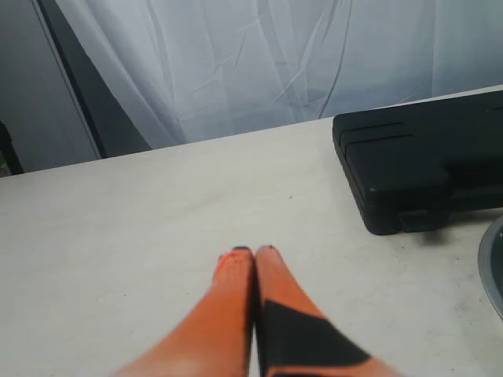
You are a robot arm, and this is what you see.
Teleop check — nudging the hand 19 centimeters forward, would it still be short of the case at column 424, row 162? yes
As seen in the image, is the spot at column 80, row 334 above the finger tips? No.
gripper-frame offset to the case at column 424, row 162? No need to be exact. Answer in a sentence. Measured from the fingertips in the gripper's frame, the case at column 424, row 162 lies 18 centimeters right, 6 centimeters down and 28 centimeters forward.
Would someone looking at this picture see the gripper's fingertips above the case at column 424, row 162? No.
